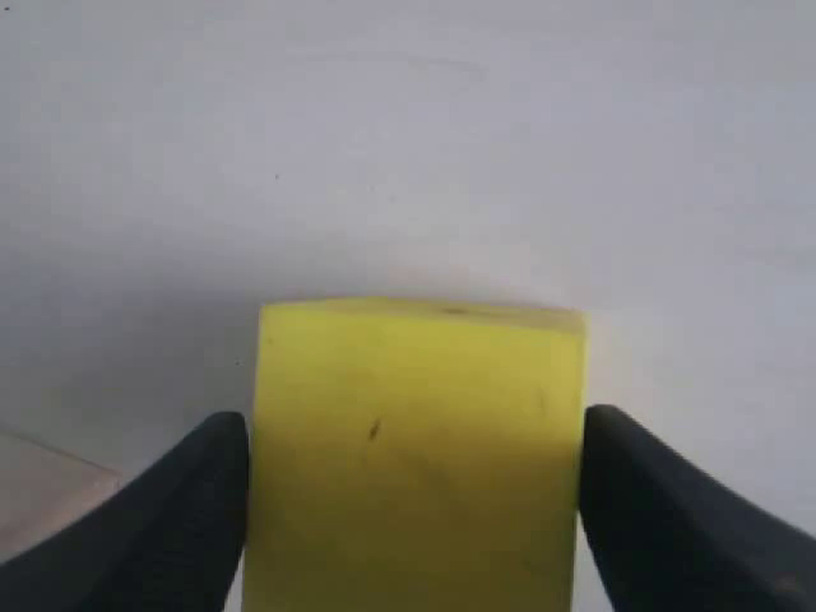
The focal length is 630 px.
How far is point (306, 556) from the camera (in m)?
0.11
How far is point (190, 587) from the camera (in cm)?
9.2
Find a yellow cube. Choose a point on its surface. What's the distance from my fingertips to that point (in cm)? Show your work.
Where the fingertips would meet: at (414, 457), depth ≈ 12.0 cm
Yellow cube: at (417, 427), depth ≈ 10.5 cm
Ahead = object depth - fingertip depth = 10.5 - 12.0 = -1.5 cm
Right of the fingertips ≈ 0.0 cm
Down from the fingertips ≈ -0.9 cm
Total distance = √(ahead² + right² + down²) = √((-1.5)² + 0.0² + (-0.9)²) = 1.7 cm
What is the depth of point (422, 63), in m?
0.17
